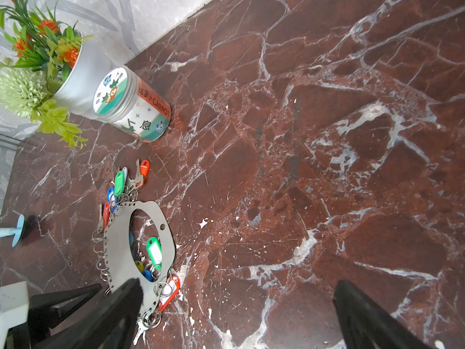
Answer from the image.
(1) The printed jar, left or right of the fingertips, and how much?
Solution: left by 15cm
(2) Along the approach axis, how far is the printed jar ahead of the jaws?
Solution: around 24cm
(3) wrist camera: gripper needs up or down to point at the printed jar?
Solution: up
